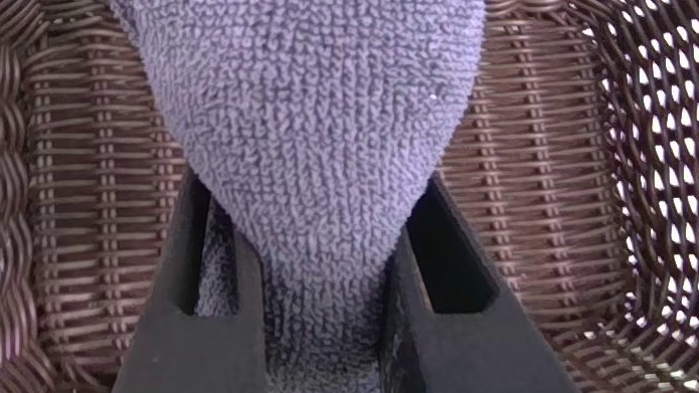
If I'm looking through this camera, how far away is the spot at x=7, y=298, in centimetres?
Roughly 19.9 centimetres
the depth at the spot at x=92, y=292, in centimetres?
Roughly 21.9 centimetres
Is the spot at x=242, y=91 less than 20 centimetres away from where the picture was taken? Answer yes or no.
Yes
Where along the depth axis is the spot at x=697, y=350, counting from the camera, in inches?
Roughly 10.0 inches
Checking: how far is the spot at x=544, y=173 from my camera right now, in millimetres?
Roughly 272 millimetres
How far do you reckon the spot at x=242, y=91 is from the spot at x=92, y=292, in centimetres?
Roughly 14.0 centimetres
